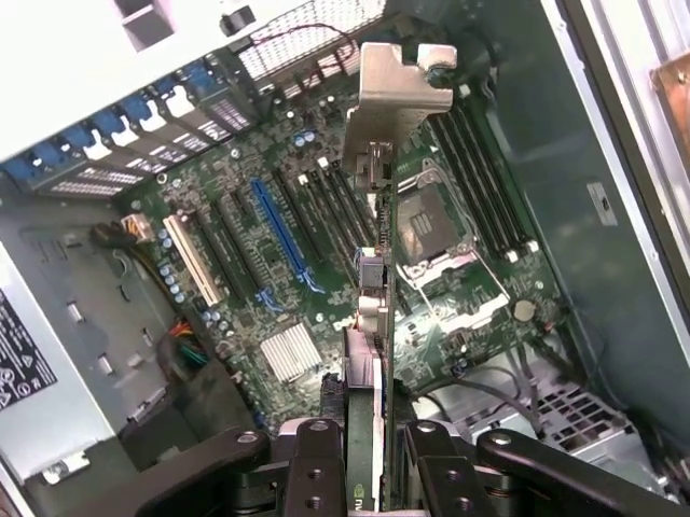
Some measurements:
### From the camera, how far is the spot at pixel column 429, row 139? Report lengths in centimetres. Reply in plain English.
Somewhere near 37.5 cm.

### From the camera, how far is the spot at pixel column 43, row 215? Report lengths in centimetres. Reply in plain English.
Somewhere near 27.9 cm.

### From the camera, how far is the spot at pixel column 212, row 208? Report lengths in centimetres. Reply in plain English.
Somewhere near 37.1 cm.

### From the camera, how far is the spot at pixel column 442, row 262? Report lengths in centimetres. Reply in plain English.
Somewhere near 37.9 cm.

